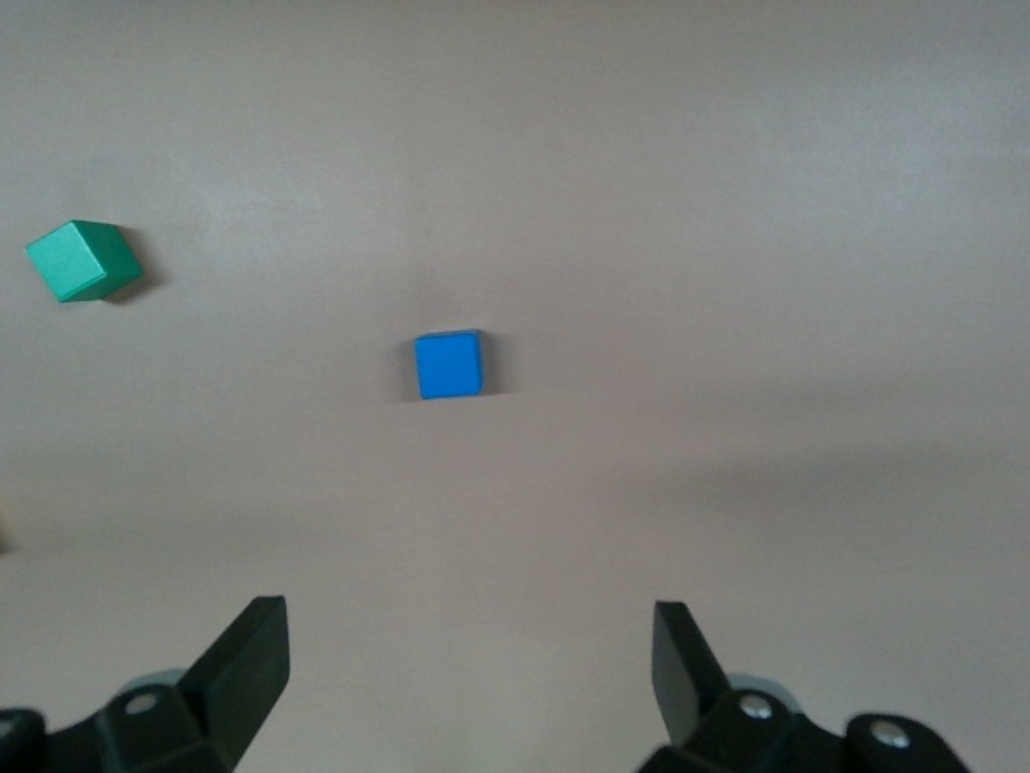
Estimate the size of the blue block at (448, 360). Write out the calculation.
Real size ≈ 5.3 cm
Edges: (446, 331), (452, 397)
Apparent size = √((452 − 446)² + (397 − 331)²) = 66 px
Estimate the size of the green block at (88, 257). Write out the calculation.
Real size ≈ 6.6 cm
Edges: (47, 282), (122, 238)
Apparent size = √((122 − 47)² + (282 − 238)²) = 87 px
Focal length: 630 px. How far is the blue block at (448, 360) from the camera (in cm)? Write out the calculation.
Depth = focal length × real size ÷ apparent size = 630 × 5.3 ÷ 66 = 50.6 cm
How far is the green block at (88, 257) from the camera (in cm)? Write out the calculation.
Depth = focal length × real size ÷ apparent size = 630 × 6.6 ÷ 87 = 47.8 cm
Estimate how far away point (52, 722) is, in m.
0.624
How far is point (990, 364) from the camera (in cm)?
54.3
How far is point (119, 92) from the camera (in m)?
0.512
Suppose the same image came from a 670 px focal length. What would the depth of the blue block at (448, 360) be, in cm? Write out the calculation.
Depth = focal length × real size ÷ apparent size = 670 × 5.3 ÷ 66 = 53.8 cm
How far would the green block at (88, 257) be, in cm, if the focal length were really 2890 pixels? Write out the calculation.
Depth = focal length × real size ÷ apparent size = 2890 × 6.6 ÷ 87 = 219.2 cm
